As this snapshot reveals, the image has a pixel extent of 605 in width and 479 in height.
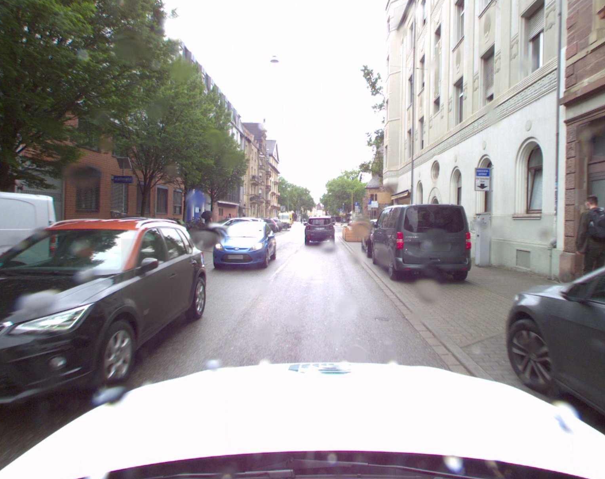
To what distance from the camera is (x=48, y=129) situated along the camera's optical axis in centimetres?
1103

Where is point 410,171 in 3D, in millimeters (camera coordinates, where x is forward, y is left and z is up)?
(24630, -7000, 4359)

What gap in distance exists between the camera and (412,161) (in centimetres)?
2384

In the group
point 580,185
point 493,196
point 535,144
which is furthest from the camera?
point 493,196

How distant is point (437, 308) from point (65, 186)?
22014mm

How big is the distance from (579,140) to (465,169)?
7.05 meters

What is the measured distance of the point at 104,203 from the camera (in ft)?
83.8

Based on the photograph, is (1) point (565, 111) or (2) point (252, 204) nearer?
(1) point (565, 111)

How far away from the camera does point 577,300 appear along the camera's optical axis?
9.02 feet

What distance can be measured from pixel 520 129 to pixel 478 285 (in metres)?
5.30

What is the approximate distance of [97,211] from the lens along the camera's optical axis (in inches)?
978

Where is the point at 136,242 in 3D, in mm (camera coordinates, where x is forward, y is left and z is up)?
(4333, 1857, -21)

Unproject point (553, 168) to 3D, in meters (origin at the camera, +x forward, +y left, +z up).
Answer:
(9.29, -6.23, 1.75)

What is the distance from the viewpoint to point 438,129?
743 inches

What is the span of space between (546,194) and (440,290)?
14.3 ft

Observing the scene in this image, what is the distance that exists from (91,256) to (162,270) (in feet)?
5.02

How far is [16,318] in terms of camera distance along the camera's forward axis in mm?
2980

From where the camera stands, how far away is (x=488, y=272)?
1081 cm

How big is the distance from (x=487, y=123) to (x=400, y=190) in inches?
580

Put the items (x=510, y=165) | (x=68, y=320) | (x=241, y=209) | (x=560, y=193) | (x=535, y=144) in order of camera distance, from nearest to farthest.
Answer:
(x=68, y=320), (x=560, y=193), (x=535, y=144), (x=510, y=165), (x=241, y=209)

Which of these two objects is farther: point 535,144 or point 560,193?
point 535,144

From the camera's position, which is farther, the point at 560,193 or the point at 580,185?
the point at 560,193

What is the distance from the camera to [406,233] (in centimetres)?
901
